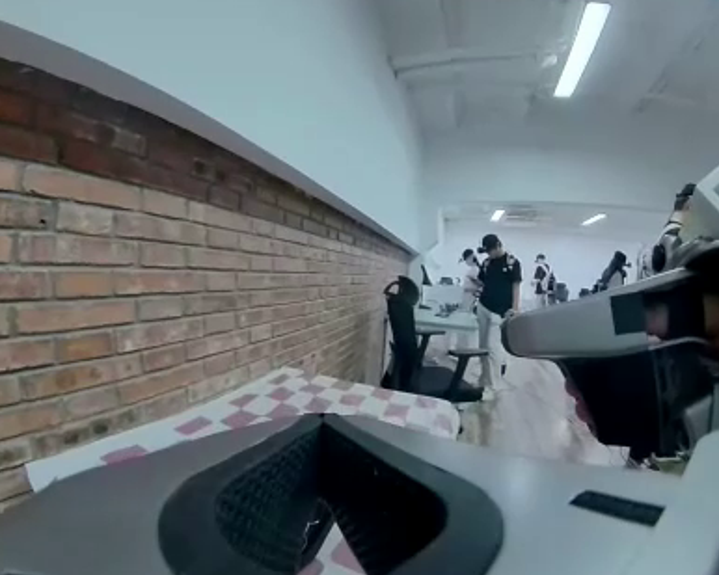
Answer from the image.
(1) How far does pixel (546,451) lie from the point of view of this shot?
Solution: The depth is 65.0 inches.
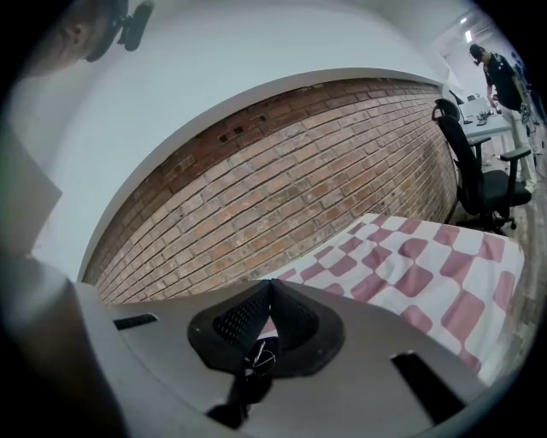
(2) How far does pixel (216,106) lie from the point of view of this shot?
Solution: The depth is 13.6 inches.
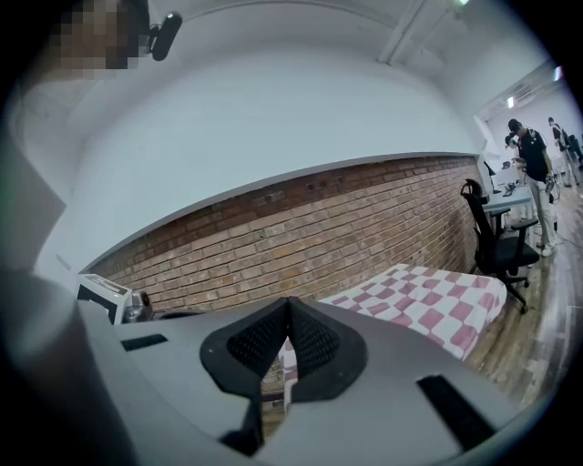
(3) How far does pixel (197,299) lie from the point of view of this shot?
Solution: The depth is 25.6 inches.
